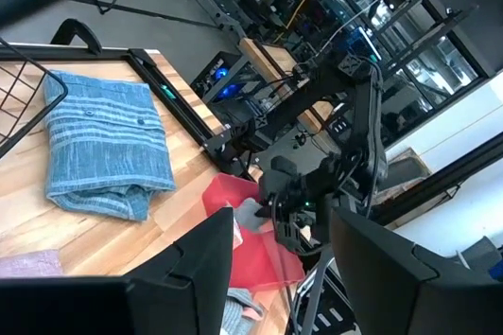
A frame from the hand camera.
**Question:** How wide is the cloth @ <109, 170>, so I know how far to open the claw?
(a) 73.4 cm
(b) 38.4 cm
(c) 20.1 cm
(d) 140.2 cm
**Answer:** (c) 20.1 cm

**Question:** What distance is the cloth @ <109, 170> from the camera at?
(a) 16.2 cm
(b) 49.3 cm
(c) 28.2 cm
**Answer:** (b) 49.3 cm

